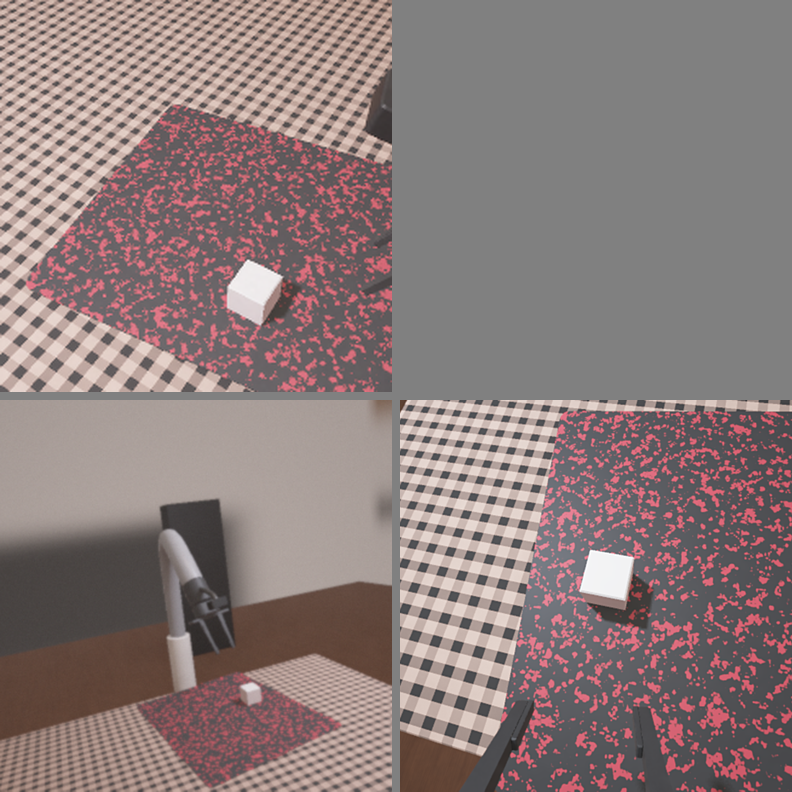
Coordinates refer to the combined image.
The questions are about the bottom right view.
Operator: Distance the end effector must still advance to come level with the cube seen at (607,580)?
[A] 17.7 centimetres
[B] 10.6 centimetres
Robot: B
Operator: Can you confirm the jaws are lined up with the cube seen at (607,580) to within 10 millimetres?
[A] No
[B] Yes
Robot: A
